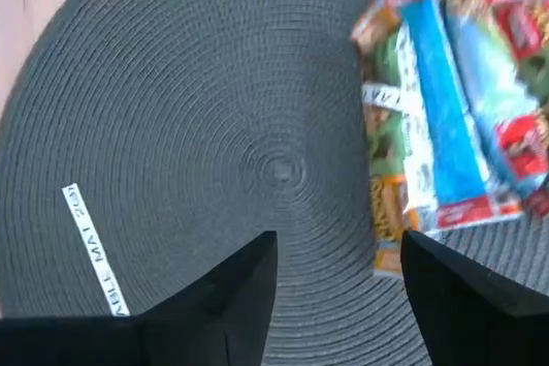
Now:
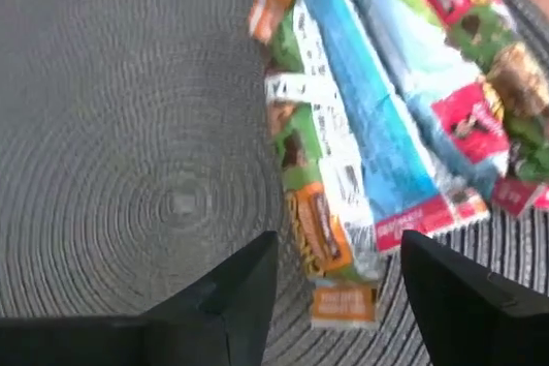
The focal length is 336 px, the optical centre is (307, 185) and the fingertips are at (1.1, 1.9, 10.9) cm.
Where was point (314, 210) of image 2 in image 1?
[396, 193]
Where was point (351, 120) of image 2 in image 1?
[430, 129]
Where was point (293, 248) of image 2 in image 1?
[368, 216]
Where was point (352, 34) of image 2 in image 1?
[441, 58]
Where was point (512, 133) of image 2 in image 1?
out of view
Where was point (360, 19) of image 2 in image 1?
[450, 46]
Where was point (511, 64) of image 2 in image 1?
out of view
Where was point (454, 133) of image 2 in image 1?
[508, 151]
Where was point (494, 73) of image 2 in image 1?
[548, 109]
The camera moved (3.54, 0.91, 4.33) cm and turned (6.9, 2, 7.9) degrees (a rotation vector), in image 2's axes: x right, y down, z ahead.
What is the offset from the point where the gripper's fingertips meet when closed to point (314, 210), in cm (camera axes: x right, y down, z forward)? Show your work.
Match in image 1: (396, 193)
Lens distortion: small
Without the rotation = (396, 193) rotated by (-6.9, -2, -7.9) degrees = (387, 222)
Shift in x = 387 - 314 = 73 px
Pixels from centre = 387 - 307 = 80 px
Depth = (focal length · move right - pixels from centre · move ahead) / shift = (336 · 3.54 - 80 · 4.33) / 73 = (1189.44 - 346.4) / 73 = 843.04 / 73 = 11.5 cm
Right of the camera = (x - centre x) · depth / focal length = (314 - 307) · 11.5 / 336 = 0.2 cm
Down from the camera = (y - centre y) · depth / focal length = (210 - 185) · 11.5 / 336 = 0.9 cm
Offset = (right, down, depth) - fingertips = (0.2, 0.9, 11.5) - (1.1, 1.9, 10.9) = (-0.9, -1.0, 0.6) cm
Is that point where the fingertips would close? maybe
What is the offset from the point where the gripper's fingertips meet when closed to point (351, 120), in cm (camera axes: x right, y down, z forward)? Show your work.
Match in image 1: (430, 129)
Lens distortion: small
Without the rotation = (430, 129) rotated by (-6.9, -2, -7.9) degrees = (409, 155)
Shift in x = 409 - 351 = 58 px
Pixels from centre = 409 - 307 = 102 px
Depth = (focal length · move right - pixels from centre · move ahead) / shift = (336 · 3.54 - 102 · 4.33) / 58 = (1189.44 - 441.66) / 58 = 747.78 / 58 = 12.9 cm
Right of the camera = (x - centre x) · depth / focal length = (351 - 307) · 12.9 / 336 = 1.7 cm
Down from the camera = (y - centre y) · depth / focal length = (120 - 185) · 12.9 / 336 = -2.5 cm
Offset = (right, down, depth) - fingertips = (1.7, -2.5, 12.9) - (1.1, 1.9, 10.9) = (0.6, -4.4, 2.0) cm
Is that point where the fingertips would close? no
